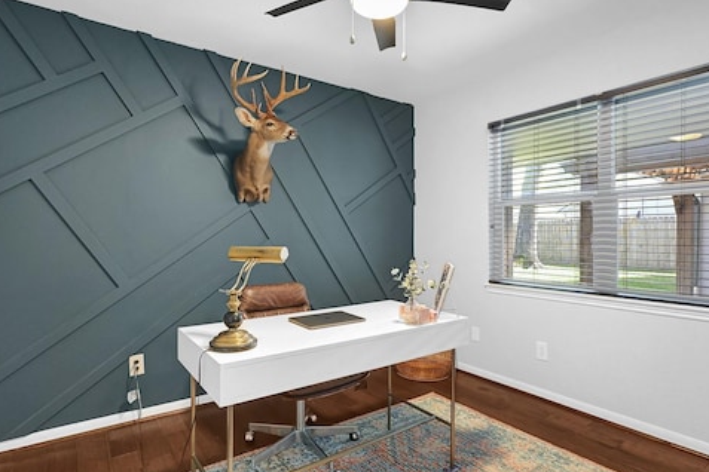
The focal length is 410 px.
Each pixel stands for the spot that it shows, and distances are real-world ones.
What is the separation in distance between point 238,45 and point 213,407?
102 inches

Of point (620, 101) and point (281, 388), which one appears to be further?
point (620, 101)

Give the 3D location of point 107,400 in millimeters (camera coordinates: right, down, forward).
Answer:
(-1580, 1048, 2580)

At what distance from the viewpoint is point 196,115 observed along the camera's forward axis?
2.94 m

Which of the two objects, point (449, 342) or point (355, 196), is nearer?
point (449, 342)

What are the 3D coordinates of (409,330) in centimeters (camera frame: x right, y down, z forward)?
(26, 45, 200)

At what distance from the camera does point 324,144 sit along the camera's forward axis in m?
3.65

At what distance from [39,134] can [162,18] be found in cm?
102

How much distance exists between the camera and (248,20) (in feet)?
8.45

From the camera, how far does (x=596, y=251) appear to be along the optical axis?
9.92 ft

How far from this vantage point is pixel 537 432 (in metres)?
2.67

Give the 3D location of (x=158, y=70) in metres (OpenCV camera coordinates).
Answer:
(-1.34, -1.13, 2.77)

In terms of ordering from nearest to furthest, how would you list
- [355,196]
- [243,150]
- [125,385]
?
[125,385]
[243,150]
[355,196]

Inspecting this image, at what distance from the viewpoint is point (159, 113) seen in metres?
2.77

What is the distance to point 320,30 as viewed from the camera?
8.94ft

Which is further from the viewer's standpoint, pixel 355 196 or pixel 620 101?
pixel 355 196

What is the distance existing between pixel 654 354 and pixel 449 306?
1.66 metres

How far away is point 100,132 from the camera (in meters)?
2.55

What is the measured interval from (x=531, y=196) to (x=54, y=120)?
133 inches

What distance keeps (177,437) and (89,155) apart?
6.01ft

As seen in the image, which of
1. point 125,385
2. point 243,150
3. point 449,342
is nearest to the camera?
point 449,342

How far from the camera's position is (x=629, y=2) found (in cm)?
245

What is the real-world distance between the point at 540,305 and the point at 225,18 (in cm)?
301
